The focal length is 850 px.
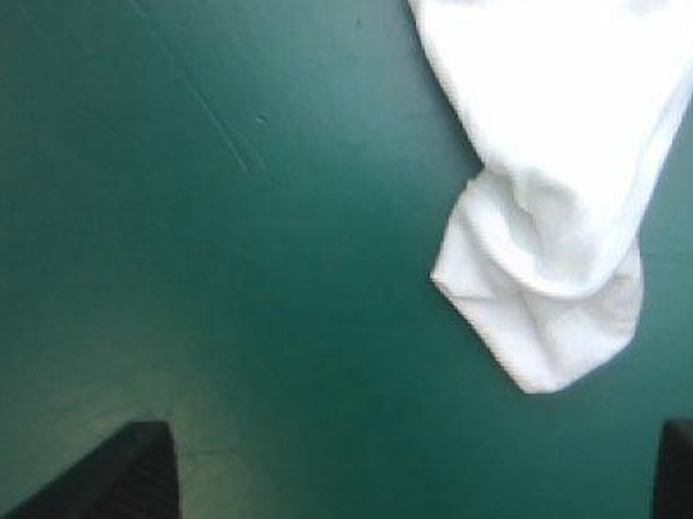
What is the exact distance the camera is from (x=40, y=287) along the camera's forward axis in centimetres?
26.6

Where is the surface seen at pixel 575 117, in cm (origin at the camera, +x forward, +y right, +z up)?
(24.2, 6.6, 4.1)

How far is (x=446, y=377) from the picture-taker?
256mm

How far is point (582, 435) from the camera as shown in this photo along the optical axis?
0.253 metres

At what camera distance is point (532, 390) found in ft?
0.813

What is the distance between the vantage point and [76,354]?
26.6cm

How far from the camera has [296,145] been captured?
0.838 feet

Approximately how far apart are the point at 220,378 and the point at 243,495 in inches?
1.44

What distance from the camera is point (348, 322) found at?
258mm

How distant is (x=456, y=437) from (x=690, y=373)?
0.073m

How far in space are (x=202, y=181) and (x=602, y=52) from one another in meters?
0.124

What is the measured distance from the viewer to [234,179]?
258mm

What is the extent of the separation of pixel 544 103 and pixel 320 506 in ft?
0.454

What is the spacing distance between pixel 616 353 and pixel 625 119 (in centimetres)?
6.9

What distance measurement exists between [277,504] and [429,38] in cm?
14.7

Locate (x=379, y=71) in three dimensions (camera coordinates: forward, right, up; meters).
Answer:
(0.251, 0.010, 0.056)

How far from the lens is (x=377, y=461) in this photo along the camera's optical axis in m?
0.260

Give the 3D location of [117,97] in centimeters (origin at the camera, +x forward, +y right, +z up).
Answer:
(26.0, -6.7, 4.8)
